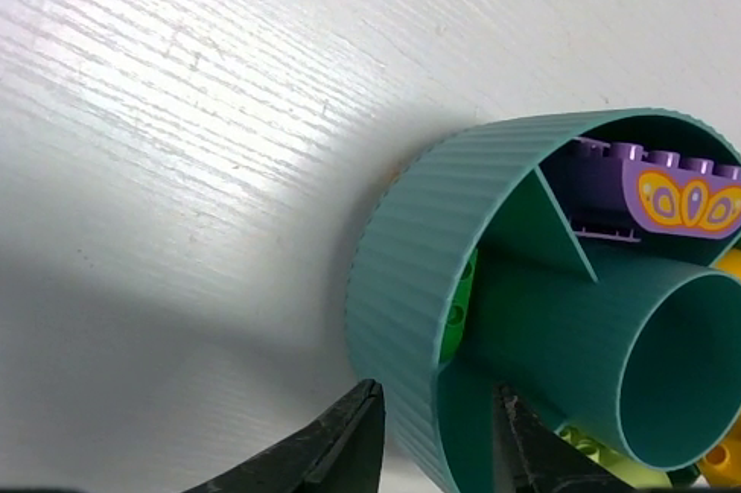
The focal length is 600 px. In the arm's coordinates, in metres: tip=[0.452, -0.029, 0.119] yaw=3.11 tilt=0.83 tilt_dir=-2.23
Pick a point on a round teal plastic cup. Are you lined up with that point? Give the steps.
Round teal plastic cup: pixel (645, 356)
Where the gripper would land, going straight down: (409, 379)
Gap right in the picture ≈ 0.094 m
Gap up in the picture ≈ -0.009 m (measured in the arm's xy plane; from this camera angle, the point appears above the landing spot)
Picture right, in the arm's axes = (cos(yaw), sin(yaw)) = (cos(3.11), sin(3.11)) = (-1.000, 0.032)
Picture up, in the arm's axes = (-sin(yaw), cos(yaw)) = (-0.032, -1.000)
Move = gap right × picture right + gap up × picture up = 0.094 × (-1.000, 0.032) + (-0.009) × (-0.032, -1.000) = (-0.094, 0.012) m
Target = tip + move = (0.452, -0.029) + (-0.094, 0.012) = (0.358, -0.017) m
Length of the move = √((-0.094)² + 0.012²) = 0.095 m
Lined up (within 0.02 m)? 0.095 ≥ 0.02, so no
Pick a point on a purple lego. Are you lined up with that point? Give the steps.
Purple lego: pixel (673, 194)
Where the gripper would land, going straight down: (409, 379)
Gap right in the picture ≈ 0.076 m
Gap up in the picture ≈ 0.048 m
Picture right, in the arm's axes = (cos(yaw), sin(yaw)) = (cos(3.11), sin(3.11)) = (-1.000, 0.032)
Picture up, in the arm's axes = (-sin(yaw), cos(yaw)) = (-0.032, -1.000)
Move = gap right × picture right + gap up × picture up = 0.076 × (-1.000, 0.032) + 0.048 × (-0.032, -1.000) = (-0.078, -0.046) m
Target = tip + move = (0.452, -0.029) + (-0.078, -0.046) = (0.374, -0.075) m
Length of the move = √((-0.078)² + (-0.046)²) = 0.091 m
Lined up (within 0.02 m)? 0.091 ≥ 0.02, so no
